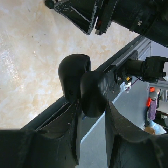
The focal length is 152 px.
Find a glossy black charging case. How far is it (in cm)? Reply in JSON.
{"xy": [93, 91], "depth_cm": 11.4}
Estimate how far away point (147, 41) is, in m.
0.753
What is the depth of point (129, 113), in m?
0.710
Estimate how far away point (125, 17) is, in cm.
21.7
